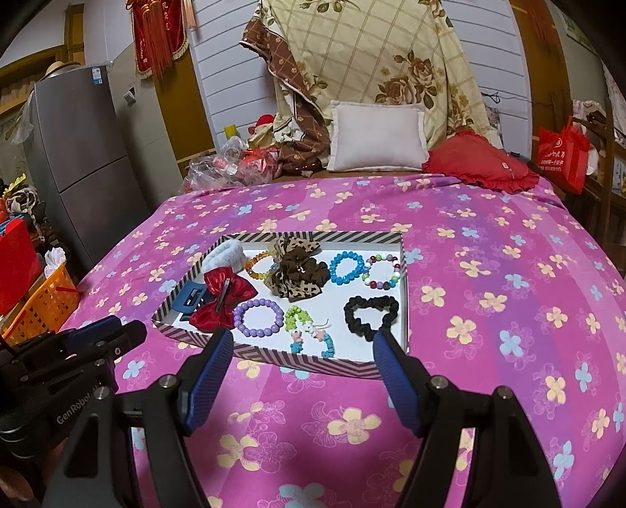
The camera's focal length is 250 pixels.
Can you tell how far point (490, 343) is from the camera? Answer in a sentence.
Point (490, 343) appears at a camera distance of 21 cm.
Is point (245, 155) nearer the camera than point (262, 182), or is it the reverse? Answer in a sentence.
From the camera's viewpoint, the closer of point (245, 155) and point (262, 182) is point (262, 182).
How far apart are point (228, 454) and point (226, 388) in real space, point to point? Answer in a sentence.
Point (228, 454) and point (226, 388) sit about 8 cm from each other.
